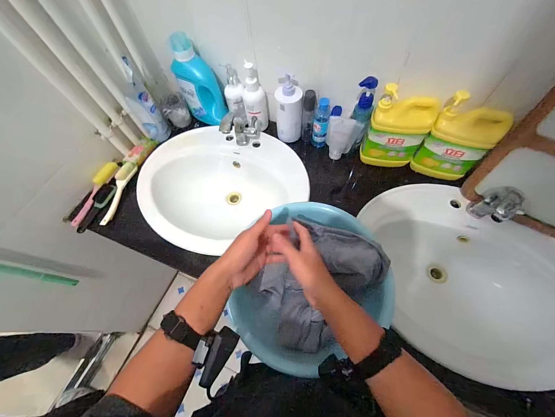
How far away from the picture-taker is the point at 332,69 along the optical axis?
688 mm

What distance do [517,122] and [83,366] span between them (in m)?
1.811

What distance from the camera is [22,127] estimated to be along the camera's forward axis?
2.635 feet

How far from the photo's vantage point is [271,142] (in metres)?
0.791

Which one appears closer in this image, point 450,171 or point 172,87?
point 450,171

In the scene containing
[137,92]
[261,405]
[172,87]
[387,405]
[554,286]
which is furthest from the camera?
[172,87]

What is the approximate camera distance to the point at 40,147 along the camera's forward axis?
87.4 cm

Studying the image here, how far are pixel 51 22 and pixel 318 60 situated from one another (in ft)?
2.162

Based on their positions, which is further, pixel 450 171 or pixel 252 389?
pixel 450 171

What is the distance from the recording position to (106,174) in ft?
2.452

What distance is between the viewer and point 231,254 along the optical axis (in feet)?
1.166

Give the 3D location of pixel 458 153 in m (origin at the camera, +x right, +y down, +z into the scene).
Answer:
(0.466, -0.142, 0.607)

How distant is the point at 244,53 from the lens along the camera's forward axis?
783 millimetres

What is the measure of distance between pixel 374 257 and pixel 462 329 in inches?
18.19

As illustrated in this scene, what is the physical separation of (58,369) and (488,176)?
74.79 inches

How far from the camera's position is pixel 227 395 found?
372mm

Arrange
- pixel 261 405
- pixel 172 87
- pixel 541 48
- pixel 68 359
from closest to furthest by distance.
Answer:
pixel 261 405, pixel 541 48, pixel 172 87, pixel 68 359

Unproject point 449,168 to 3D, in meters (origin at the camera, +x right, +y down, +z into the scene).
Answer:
(0.475, -0.112, 0.653)

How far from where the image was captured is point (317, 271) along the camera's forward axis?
35.6 centimetres

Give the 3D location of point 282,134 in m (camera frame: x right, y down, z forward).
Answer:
(0.017, -0.241, 0.775)

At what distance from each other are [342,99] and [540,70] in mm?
399

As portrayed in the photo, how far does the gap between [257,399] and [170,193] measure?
2.000ft

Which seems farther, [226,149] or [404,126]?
[226,149]
